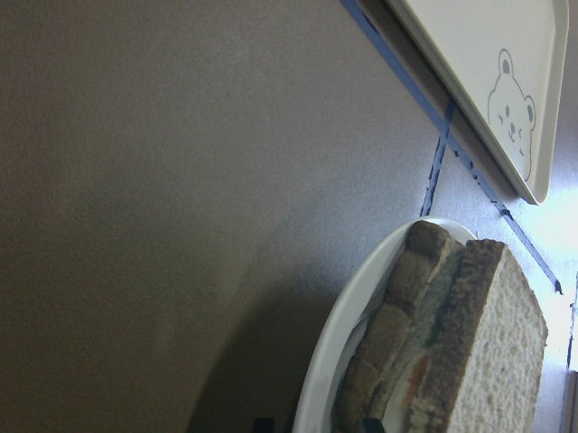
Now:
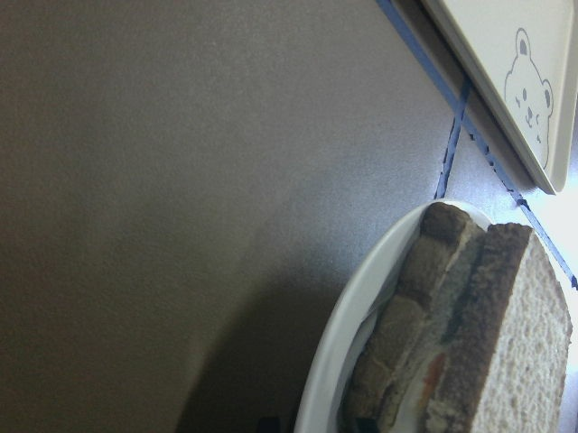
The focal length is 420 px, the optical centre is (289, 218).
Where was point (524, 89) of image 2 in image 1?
[507, 106]
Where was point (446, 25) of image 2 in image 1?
[430, 53]
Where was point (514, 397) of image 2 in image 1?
[490, 395]
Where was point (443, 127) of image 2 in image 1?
[429, 146]
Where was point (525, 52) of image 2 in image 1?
[507, 71]
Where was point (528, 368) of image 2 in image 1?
[504, 369]
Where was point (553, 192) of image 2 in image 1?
[535, 203]
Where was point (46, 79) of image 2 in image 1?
[79, 123]
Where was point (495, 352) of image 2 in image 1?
[471, 355]
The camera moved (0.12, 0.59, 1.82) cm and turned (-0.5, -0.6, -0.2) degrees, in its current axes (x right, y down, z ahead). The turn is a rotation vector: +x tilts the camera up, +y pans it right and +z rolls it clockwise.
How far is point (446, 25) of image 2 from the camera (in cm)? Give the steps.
In image 1: (430, 53)
Lens distortion: small
Without the rotation = (430, 53) rotated by (0.5, 0.6, 0.2) degrees = (436, 49)
Shift in y = 49 - 25 = 24 px
Pixels from centre = 49 - 218 = -169 px
Depth = (focal length * move down - pixels from centre * move ahead) / shift = (420 * 0.59 - (-169) * 1.82) / 24 = (247.8 - (-307.58)) / 24 = 555.38 / 24 = 23.1 cm
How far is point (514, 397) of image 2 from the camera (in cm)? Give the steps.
In image 1: (490, 395)
Lens distortion: small
Without the rotation = (490, 395) rotated by (0.5, 0.6, 0.2) degrees = (494, 392)
Shift in x = 494 - 514 = -20 px
Pixels from centre = 494 - 289 = 205 px
Depth = (focal length * move right - pixels from centre * move ahead) / shift = (420 * 0.12 - 205 * 1.82) / (-20) = (50.4 - 373.1) / (-20) = -322.7 / (-20) = 16.1 cm
